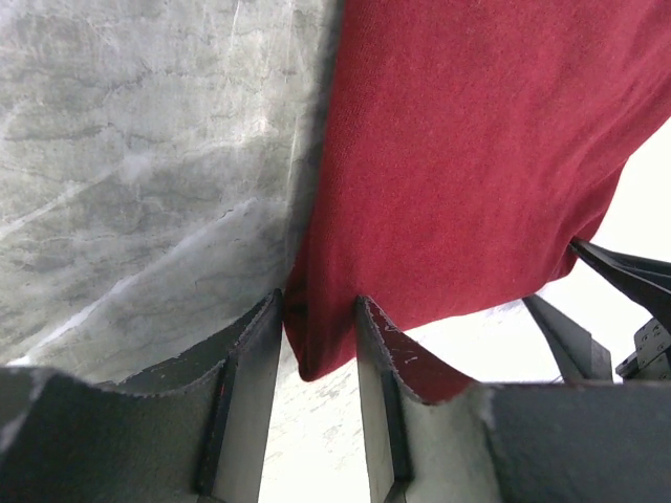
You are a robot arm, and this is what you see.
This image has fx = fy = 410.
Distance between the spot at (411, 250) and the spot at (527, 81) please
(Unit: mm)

Around 85mm

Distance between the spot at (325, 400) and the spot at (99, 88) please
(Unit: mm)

Around 171mm

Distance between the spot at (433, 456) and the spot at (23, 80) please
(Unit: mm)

Around 98mm

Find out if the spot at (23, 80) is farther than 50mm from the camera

Yes

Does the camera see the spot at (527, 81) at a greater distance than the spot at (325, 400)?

No

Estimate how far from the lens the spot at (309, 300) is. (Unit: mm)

Around 147mm

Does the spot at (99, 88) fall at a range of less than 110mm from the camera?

Yes

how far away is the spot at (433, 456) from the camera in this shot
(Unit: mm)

Around 48mm

